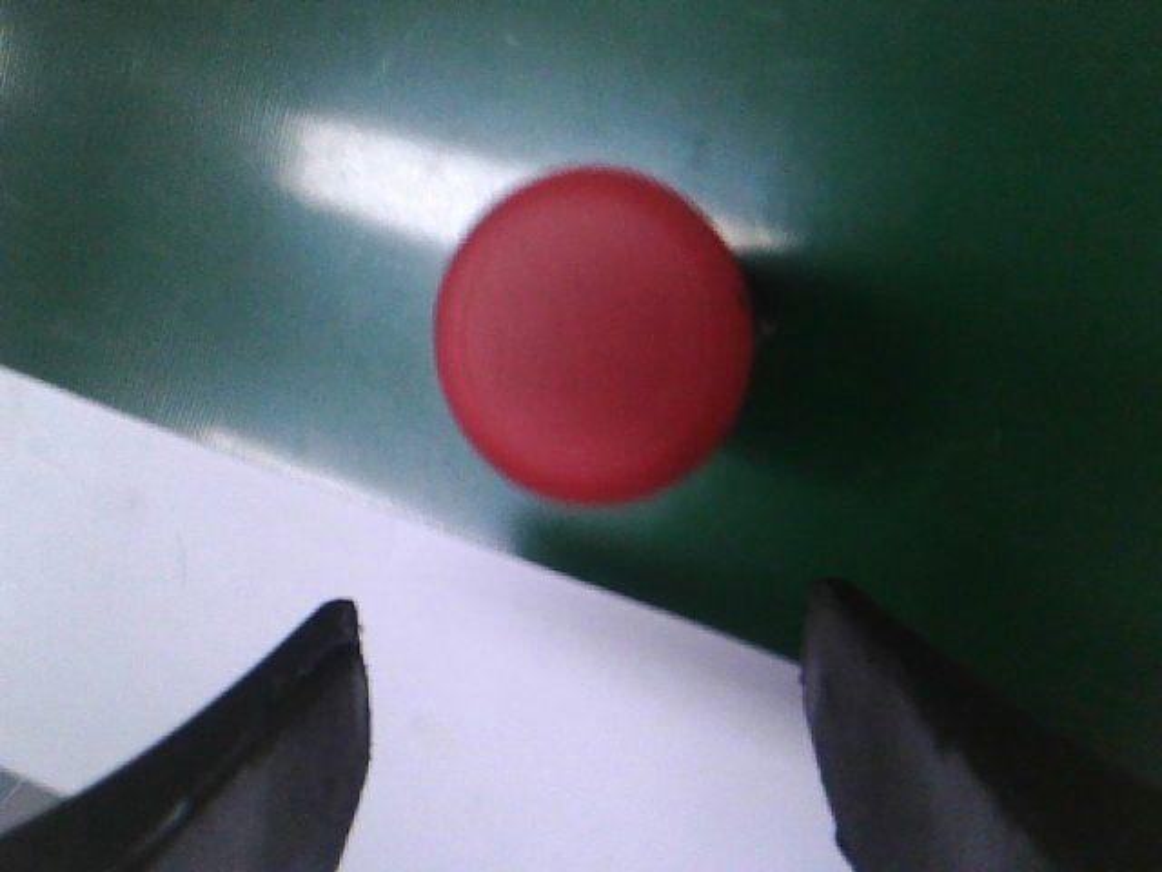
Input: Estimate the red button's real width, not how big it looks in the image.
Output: Around 1.6 inches across.
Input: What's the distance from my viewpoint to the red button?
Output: 4.2 inches from the camera.
